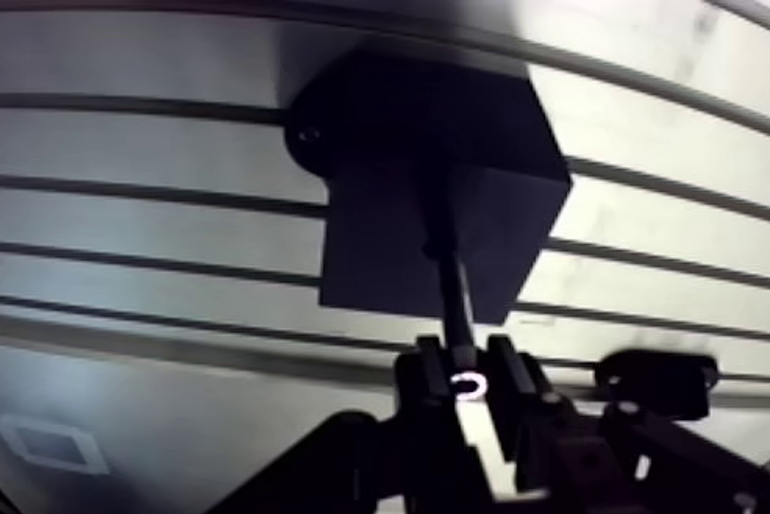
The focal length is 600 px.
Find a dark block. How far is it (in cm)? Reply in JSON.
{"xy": [386, 155], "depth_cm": 17.7}
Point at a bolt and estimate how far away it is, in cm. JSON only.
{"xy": [453, 305], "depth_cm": 18.4}
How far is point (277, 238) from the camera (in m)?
0.297
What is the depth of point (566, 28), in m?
0.206
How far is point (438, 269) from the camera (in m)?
0.211
